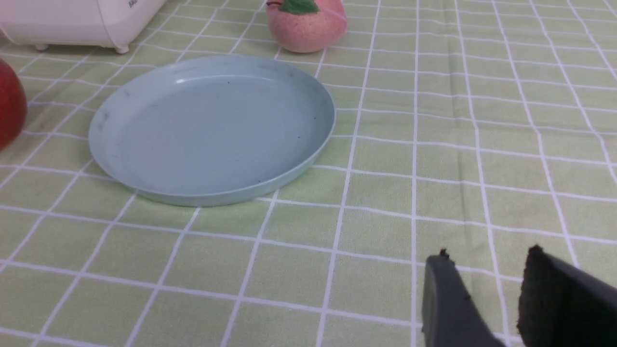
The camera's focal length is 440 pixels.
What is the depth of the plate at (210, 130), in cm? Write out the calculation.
Physical span ≈ 18.2 cm
Edges: (89, 144), (335, 118)
Span in the image = √((335 − 89)² + (144 − 118)²) = 247 px
Depth = focal length × physical span / span in the image = 440 × 18.2 / 247 = 32.4 cm
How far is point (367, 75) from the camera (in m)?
0.422
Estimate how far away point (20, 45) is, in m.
0.472
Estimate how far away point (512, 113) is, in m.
0.372
